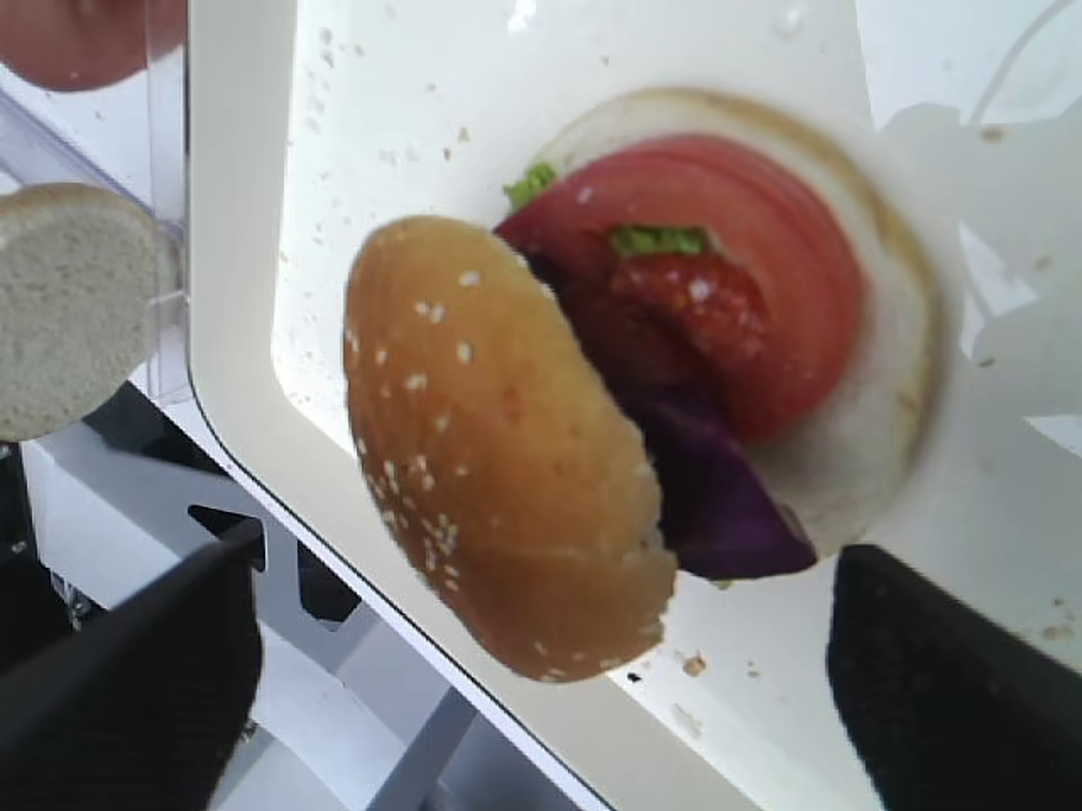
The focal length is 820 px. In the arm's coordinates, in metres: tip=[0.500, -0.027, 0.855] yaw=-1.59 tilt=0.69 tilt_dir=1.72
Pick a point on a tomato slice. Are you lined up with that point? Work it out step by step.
Tomato slice: at (765, 308)
Going straight down, the gripper lands at: (556, 597)
Offset right in the image ≈ 0.006 m
Offset up in the image ≈ 0.032 m
Image right, in the arm's axes = (cos(yaw), sin(yaw)) = (cos(-1.59), sin(-1.59)) = (-0.019, -1.000)
Image up, in the arm's axes = (-sin(yaw), cos(yaw)) = (1.000, -0.019)
Move = offset right × image right + offset up × image up = 0.006 × (-0.019, -1.000) + 0.032 × (1.000, -0.019) = (0.032, -0.007) m
Goal = tip + move = (0.500, -0.027) + (0.032, -0.007) = (0.532, -0.034) m
Distance to move = √(0.032² + (-0.007)²) = 0.033 m
Lined up (within 0.02 m)? 0.033 ≥ 0.02, so no
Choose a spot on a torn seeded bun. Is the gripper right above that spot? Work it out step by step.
Torn seeded bun: at (509, 473)
Going straight down, the gripper lands at: (556, 597)
Offset right in the image ≈ -0.008 m
Offset up in the image ≈ 0.018 m
Image right, in the arm's axes = (cos(yaw), sin(yaw)) = (cos(-1.59), sin(-1.59)) = (-0.019, -1.000)
Image up, in the arm's axes = (-sin(yaw), cos(yaw)) = (1.000, -0.019)
Move = offset right × image right + offset up × image up = -0.008 × (-0.019, -1.000) + 0.018 × (1.000, -0.019) = (0.018, 0.008) m
Goal = tip + move = (0.500, -0.027) + (0.018, 0.008) = (0.518, -0.019) m
Distance to move = √(0.018² + 0.008²) = 0.01970 m
Lined up (within 0.02 m)? 0.01970 < 0.02, so yes
